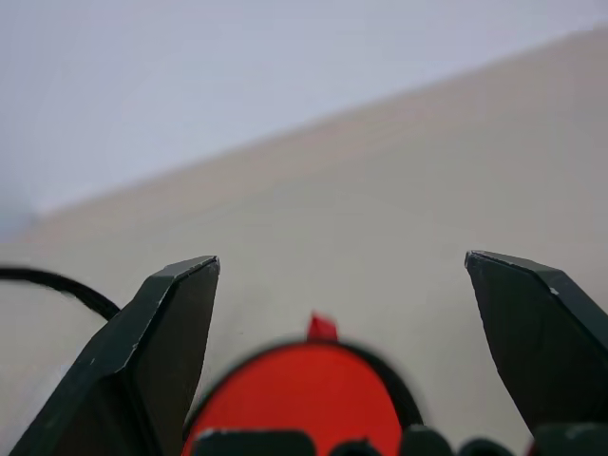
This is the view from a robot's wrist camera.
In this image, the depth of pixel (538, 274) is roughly 2.9in.
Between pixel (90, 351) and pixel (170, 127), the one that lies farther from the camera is pixel (170, 127).
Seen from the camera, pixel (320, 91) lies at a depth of 24.4in.
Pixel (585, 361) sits 2.4in from the camera.
